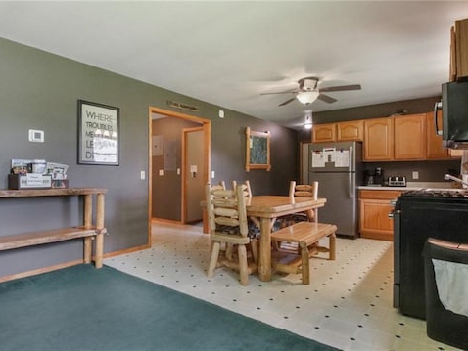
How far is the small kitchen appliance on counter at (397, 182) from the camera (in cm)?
514.1
